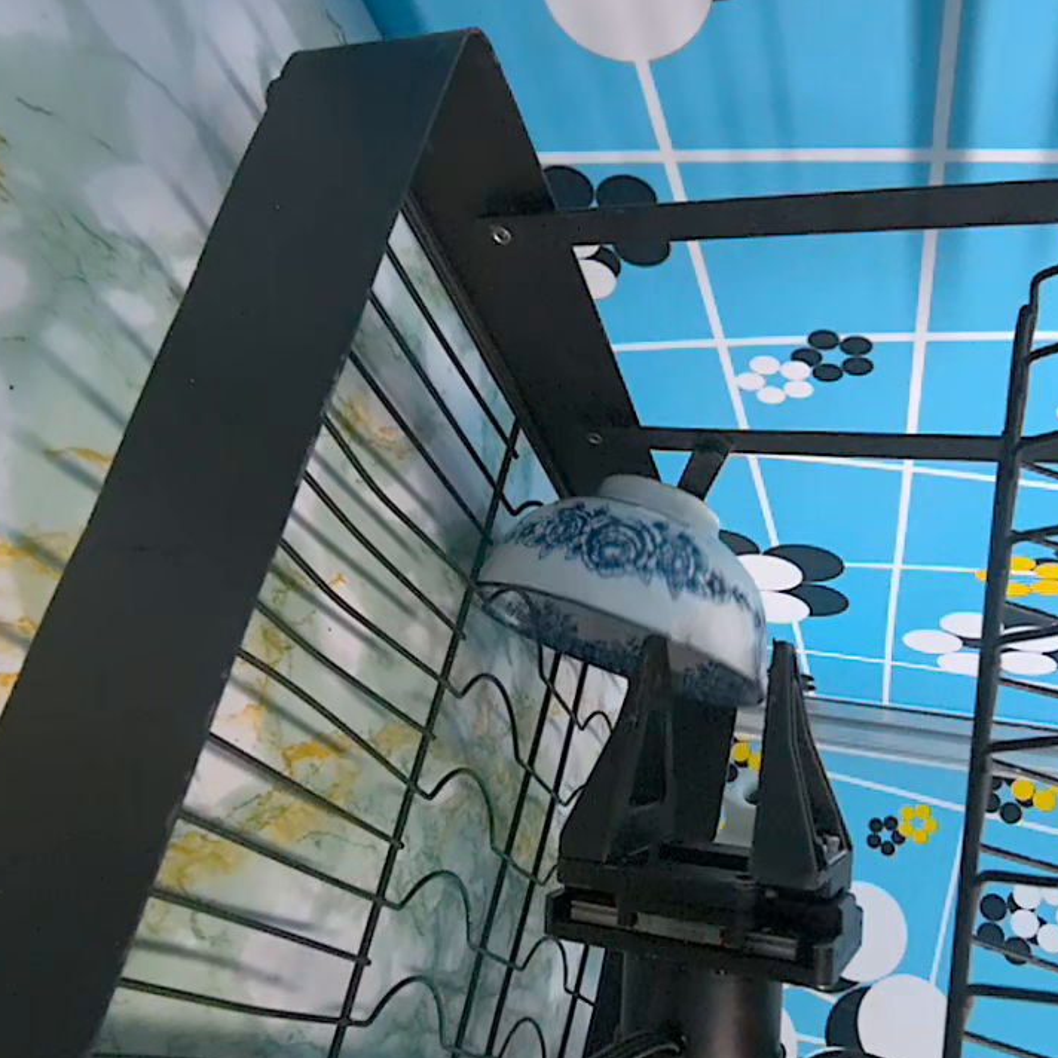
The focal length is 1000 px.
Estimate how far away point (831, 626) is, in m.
0.751
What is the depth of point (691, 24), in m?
0.322
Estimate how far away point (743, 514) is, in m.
0.622
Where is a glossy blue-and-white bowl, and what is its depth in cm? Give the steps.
Position in the image: (624, 572)
Opposite edges: (500, 531), (767, 620)
Apparent size = √((767 - 500)² + (620 - 531)²) = 281 px
Actual size ≈ 10.2 cm
Distance from the camera = focal length × actual size / apparent size = 1000 × 10.2 / 281 = 36.3 cm
